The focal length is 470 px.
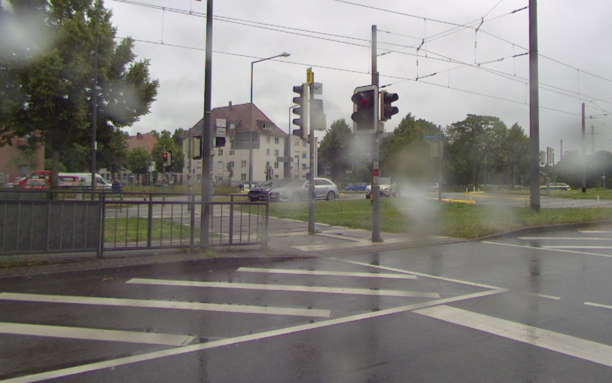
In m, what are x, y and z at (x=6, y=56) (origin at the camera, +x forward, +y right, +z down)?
(24.71, -15.98, -6.95)

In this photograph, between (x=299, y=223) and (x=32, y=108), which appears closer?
(x=299, y=223)

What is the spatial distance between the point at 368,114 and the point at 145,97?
2256 centimetres

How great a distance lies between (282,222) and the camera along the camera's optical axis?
14.0m

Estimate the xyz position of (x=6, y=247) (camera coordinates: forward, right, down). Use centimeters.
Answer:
(640, -407, 73)

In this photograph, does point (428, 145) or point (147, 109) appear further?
point (147, 109)

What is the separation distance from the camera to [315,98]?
1261 cm

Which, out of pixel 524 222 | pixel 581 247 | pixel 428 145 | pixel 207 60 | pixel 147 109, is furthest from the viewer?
pixel 147 109

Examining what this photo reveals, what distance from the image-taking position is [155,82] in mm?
28566

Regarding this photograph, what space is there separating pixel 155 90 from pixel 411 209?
59.3 feet

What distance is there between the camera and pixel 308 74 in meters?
12.1

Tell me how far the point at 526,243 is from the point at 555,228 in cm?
279

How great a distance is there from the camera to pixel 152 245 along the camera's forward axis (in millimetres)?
7688

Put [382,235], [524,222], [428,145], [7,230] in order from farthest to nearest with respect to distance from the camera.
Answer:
[428,145], [524,222], [382,235], [7,230]

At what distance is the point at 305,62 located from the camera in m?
12.3

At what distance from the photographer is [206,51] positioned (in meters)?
8.06

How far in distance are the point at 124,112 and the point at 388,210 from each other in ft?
63.7

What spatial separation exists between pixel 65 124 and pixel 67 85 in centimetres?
266

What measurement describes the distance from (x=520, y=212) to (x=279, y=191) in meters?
13.9

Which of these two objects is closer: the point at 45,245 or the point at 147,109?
the point at 45,245

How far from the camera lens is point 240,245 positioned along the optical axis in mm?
8352

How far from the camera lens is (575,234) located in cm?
1088

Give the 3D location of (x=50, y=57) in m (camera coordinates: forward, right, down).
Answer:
(23.29, -12.87, -6.46)
